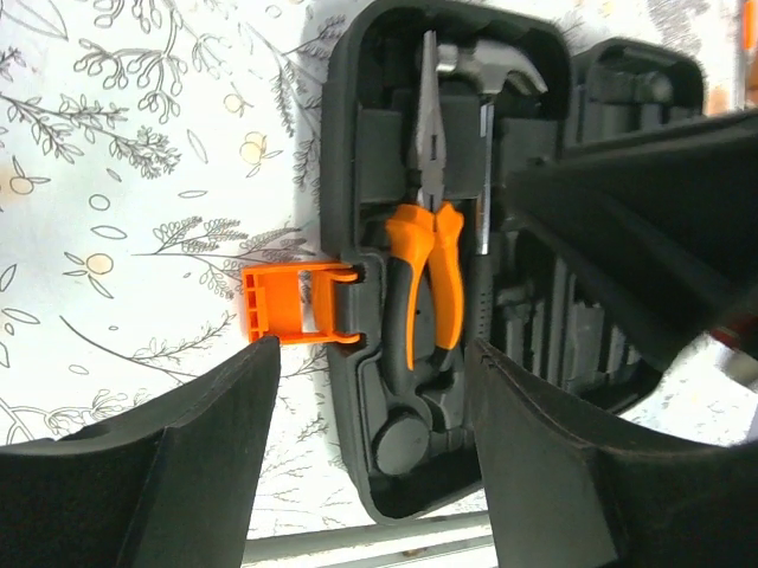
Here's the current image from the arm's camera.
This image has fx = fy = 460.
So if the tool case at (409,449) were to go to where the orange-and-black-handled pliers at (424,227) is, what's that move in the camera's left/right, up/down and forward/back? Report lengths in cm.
Right by 0.4 centimeters; up by 11.4 centimeters; back by 4.4 centimeters.

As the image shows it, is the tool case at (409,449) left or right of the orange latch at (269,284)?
Right.

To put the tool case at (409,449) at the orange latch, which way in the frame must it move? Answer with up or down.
Up.

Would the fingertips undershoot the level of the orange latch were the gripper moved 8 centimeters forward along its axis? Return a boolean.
False

